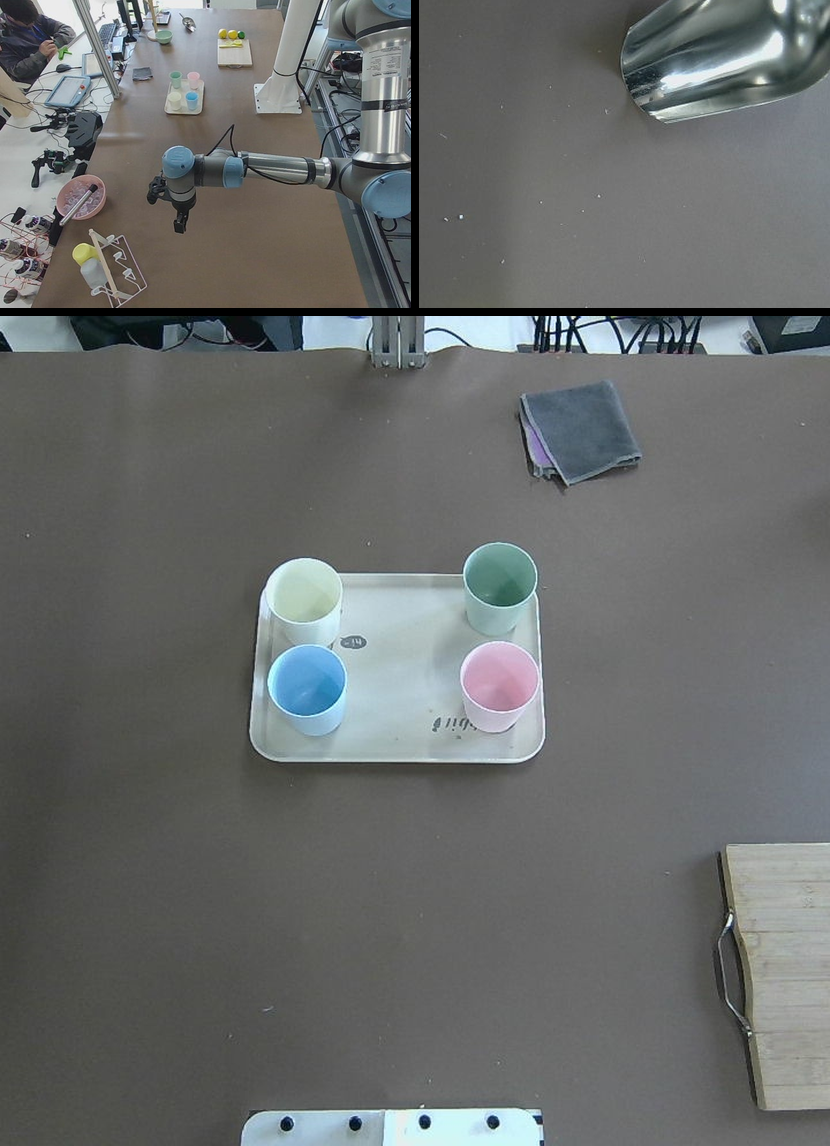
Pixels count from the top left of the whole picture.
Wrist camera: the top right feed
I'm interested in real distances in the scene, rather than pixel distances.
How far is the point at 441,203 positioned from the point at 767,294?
0.859 feet

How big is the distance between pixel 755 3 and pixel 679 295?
0.22 metres

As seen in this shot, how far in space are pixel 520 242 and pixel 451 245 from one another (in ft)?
0.17

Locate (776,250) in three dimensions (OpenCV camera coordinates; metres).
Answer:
(0.119, 0.076, 0.357)

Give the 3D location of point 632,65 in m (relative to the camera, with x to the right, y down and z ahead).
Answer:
(0.006, -0.063, 0.322)

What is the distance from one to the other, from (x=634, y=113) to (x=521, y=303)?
0.555 ft

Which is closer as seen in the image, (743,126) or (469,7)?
(469,7)

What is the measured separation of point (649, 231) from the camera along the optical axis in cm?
34.4

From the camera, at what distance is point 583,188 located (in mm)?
335

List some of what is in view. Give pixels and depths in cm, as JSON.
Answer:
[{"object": "metal scoop", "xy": [735, 31], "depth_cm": 30.8}]

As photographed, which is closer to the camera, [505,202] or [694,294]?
[505,202]

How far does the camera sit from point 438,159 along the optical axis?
321 mm

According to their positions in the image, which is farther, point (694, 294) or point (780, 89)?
point (694, 294)

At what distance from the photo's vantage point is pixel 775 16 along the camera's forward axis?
30.6 centimetres

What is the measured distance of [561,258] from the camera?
1.113ft

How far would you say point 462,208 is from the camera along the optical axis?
1.073ft

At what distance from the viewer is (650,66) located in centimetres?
31.7

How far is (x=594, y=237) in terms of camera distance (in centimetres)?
34.0
